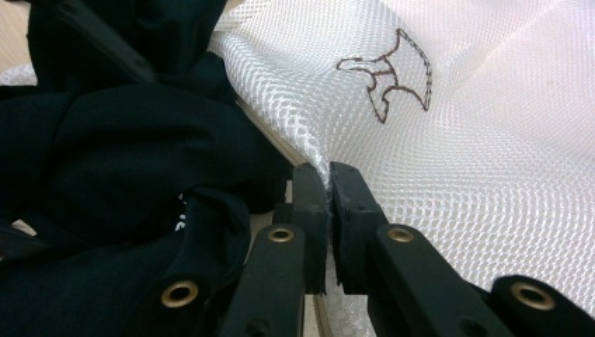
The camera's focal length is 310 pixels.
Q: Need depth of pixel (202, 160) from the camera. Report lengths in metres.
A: 0.155 metres.
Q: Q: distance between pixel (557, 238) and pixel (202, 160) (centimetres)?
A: 19.7 centimetres.
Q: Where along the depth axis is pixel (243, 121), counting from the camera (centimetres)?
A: 16.1 centimetres.
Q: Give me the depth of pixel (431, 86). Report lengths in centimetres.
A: 21.5 centimetres.
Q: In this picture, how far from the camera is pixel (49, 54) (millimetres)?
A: 156 millimetres.
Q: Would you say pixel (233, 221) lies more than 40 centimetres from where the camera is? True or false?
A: False.
